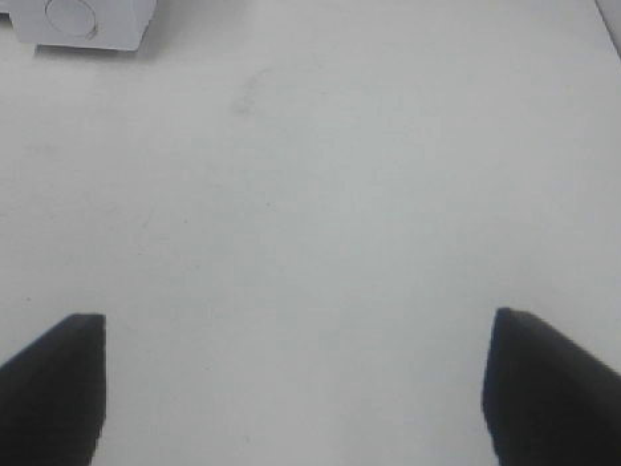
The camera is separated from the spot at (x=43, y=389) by 9.2 cm.
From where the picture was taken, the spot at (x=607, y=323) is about 40.8 cm away.
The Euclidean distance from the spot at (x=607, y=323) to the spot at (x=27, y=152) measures 39.3 cm.
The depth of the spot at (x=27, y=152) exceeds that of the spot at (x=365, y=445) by 10.1 cm.
